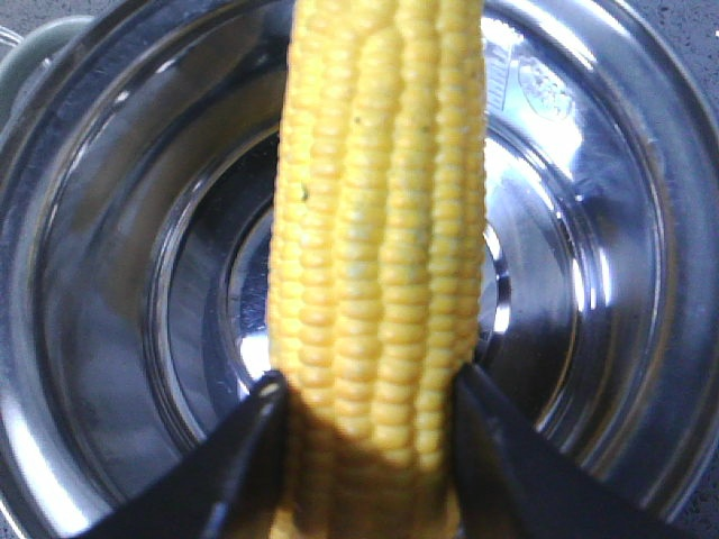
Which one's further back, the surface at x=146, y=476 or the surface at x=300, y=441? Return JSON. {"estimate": "surface at x=146, y=476"}
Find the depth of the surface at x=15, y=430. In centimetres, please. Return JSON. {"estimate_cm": 16.5}
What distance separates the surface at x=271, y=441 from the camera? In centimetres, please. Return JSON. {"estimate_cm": 9.7}
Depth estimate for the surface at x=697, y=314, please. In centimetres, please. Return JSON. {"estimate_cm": 14.8}
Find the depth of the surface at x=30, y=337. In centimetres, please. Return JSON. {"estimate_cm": 18.1}
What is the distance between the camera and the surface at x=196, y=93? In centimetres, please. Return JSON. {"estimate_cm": 22.4}
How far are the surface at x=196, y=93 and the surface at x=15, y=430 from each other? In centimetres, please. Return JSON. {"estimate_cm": 13.7}
